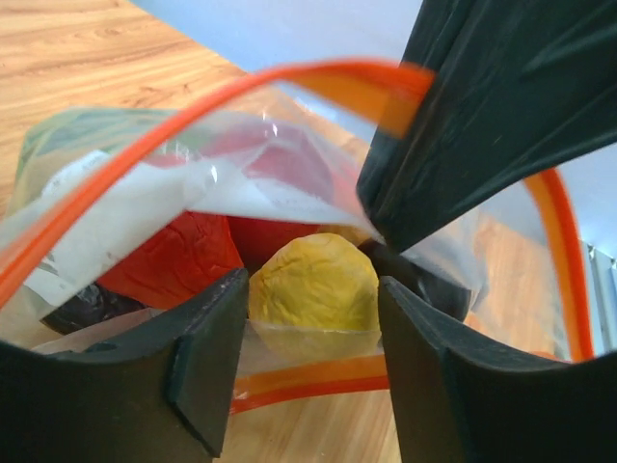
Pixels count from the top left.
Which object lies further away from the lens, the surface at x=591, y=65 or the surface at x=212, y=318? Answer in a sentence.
The surface at x=212, y=318 is the more distant one.

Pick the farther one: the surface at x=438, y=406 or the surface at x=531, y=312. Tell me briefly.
The surface at x=531, y=312, by depth.

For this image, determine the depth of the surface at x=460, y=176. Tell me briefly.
Roughly 2.5 inches from the viewpoint.

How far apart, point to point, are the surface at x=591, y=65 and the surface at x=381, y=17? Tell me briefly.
About 17.0 inches.

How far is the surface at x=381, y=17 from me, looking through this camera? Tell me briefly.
Around 17.0 inches.

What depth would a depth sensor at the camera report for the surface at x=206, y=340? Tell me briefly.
Close to 3.8 inches.

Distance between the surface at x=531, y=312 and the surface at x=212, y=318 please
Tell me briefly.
Approximately 12.7 inches.

